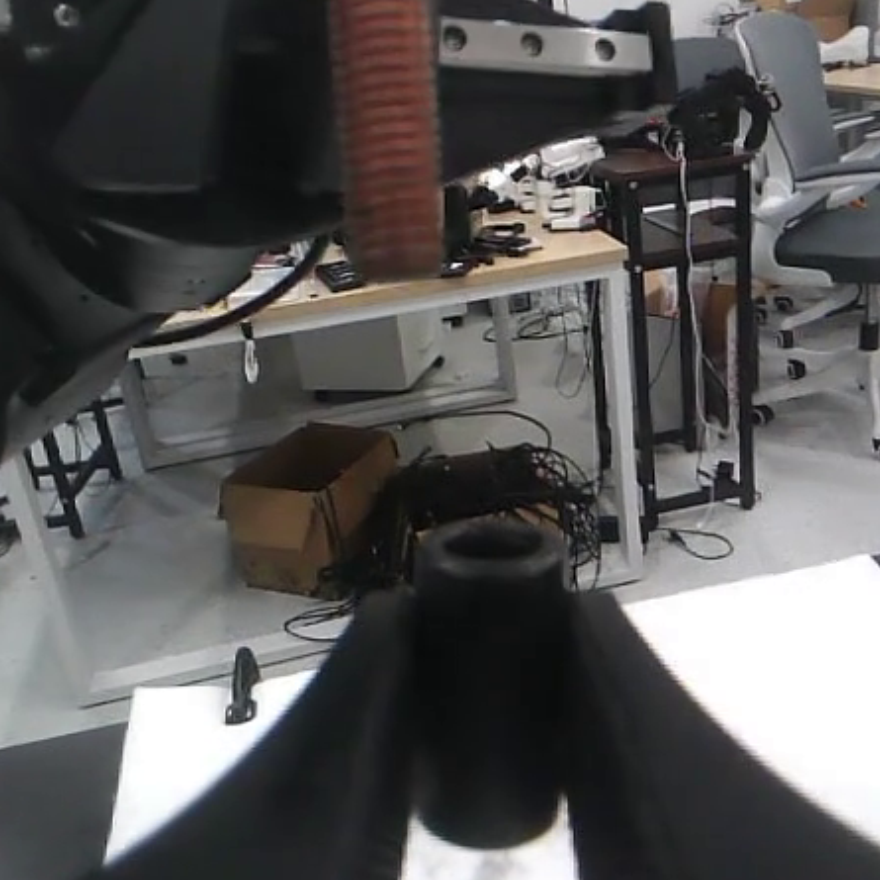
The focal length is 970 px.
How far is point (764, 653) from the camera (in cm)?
72.4
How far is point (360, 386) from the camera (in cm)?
324.3
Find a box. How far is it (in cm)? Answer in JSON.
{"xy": [297, 505], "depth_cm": 211.0}
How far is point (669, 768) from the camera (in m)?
0.079
